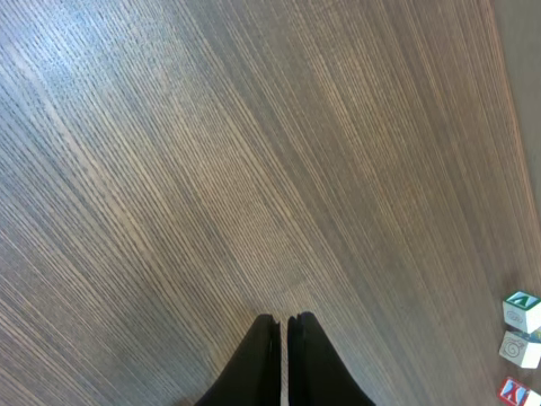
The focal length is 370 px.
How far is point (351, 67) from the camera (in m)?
0.293
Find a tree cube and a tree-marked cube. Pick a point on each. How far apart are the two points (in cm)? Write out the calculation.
Tree cube: pixel (511, 389), depth ≈ 43.6 cm
Tree-marked cube: pixel (524, 306), depth ≈ 40.0 cm
Offset in the image plane ≈ 11.1 cm
Depth offset = 43.6 - 40.0 = 3.6 cm
Straight-line distance = √(offset in the image plane² + depth offset²) = √(11.1² + 3.6²) = 11.7 cm
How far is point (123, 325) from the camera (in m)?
0.252
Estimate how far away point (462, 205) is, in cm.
36.7
